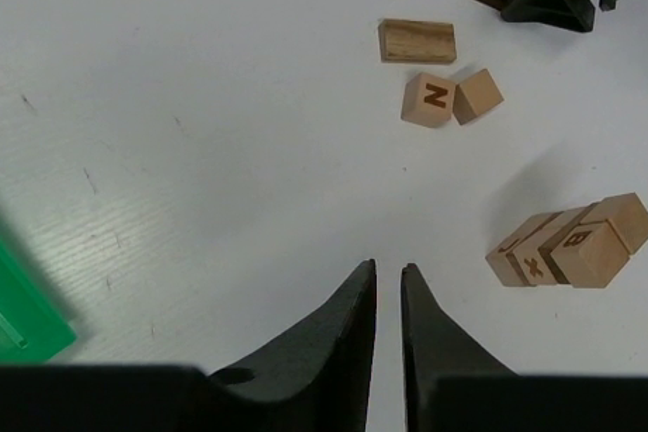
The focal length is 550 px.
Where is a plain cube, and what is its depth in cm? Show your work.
Location: (428, 106)
Endpoints: (422, 124), (434, 76)
Span in the image = sqrt((434 - 422)^2 + (124 - 76)^2) = 49 px
Actual span ≈ 3.6 cm
Depth = focal length * actual span / span in the image = 550 * 3.6 / 49 = 40.4 cm
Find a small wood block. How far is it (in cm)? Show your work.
Location: (405, 40)
Endpoints: (379, 40), (454, 43)
Span in the image = sqrt((454 - 379)^2 + (43 - 40)^2) = 75 px
Actual span ≈ 6.1 cm
Depth = focal length * actual span / span in the image = 550 * 6.1 / 75 = 44.7 cm
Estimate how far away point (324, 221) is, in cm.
39.5
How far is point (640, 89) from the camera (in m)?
0.529
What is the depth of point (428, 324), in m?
0.100
